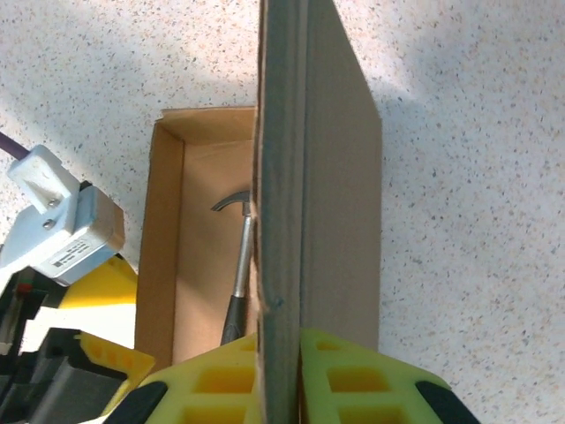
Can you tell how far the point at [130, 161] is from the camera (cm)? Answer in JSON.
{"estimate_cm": 33.0}
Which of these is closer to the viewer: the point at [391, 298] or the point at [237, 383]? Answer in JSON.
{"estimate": "point at [237, 383]"}
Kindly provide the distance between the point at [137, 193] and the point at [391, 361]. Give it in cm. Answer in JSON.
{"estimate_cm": 30.7}
